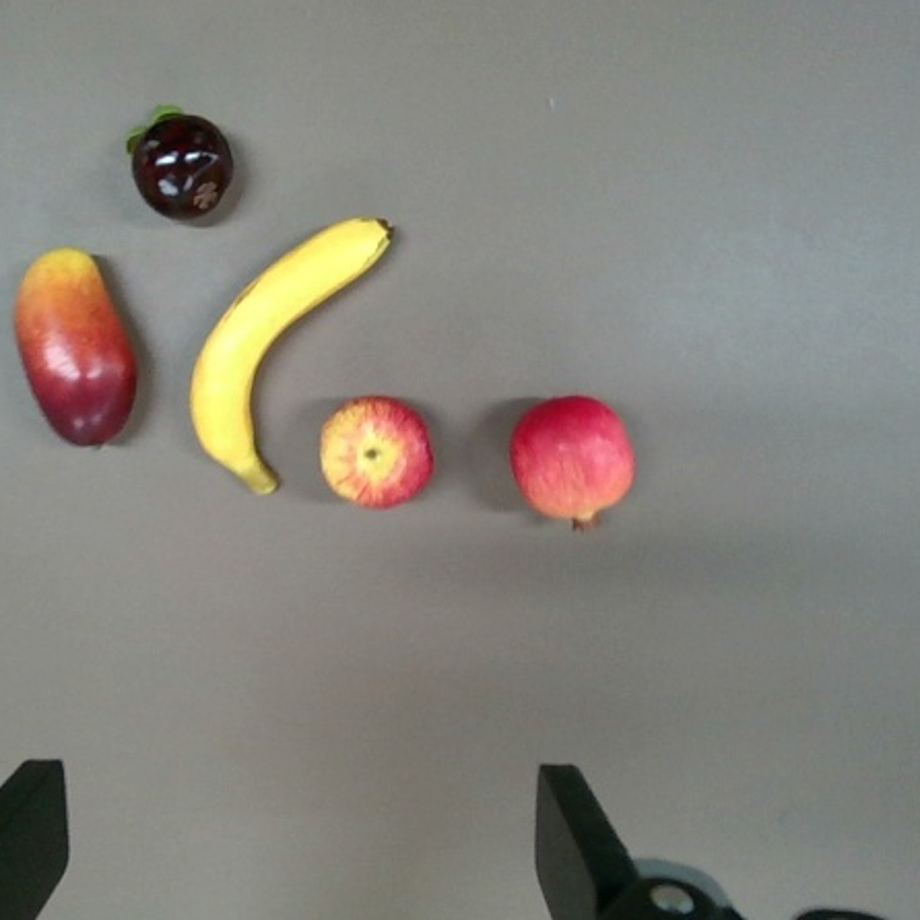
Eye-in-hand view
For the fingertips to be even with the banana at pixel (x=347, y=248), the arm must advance 34.5cm.
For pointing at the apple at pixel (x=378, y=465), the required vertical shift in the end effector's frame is up.
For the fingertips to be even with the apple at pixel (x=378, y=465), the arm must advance 32.8cm.
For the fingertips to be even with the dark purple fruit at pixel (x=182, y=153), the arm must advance 32.2cm.
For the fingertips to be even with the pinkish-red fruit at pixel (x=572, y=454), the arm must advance 32.3cm.
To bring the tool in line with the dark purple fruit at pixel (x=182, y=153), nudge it left.
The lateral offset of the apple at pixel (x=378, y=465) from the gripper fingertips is 2.6cm right.
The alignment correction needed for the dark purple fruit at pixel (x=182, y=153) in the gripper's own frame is 8.9cm left and 23.9cm up.
